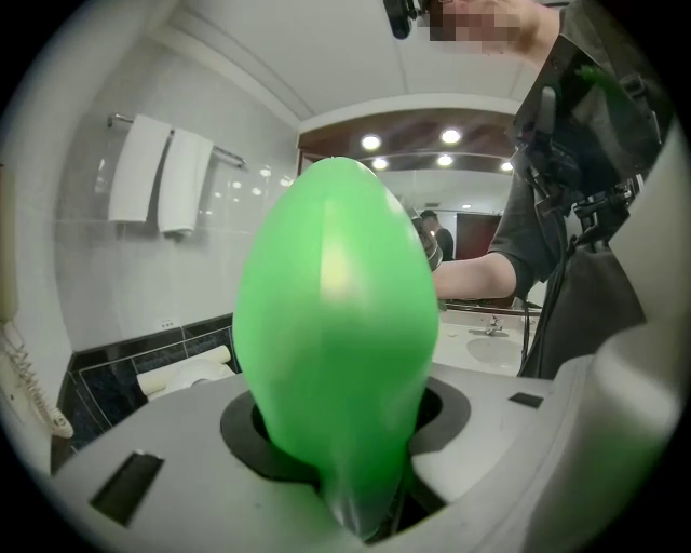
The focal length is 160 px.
depth from camera for the bottle at <336, 325>
Use inches.
Answer: 2 inches
What is the true 3D distance from the bottle at <336, 325> to pixel <200, 327>?
1: 58 inches 2: 19 inches 3: 33 inches 4: 11 inches
Answer: 3
Do you think pixel <395, 165> or pixel <369, 139> is closer to the camera?
1: pixel <395, 165> 2: pixel <369, 139>
Answer: 2
What is the distance between the camera and pixel <268, 194>?
1: 34 inches 2: 17 inches 3: 67 inches
Answer: 1
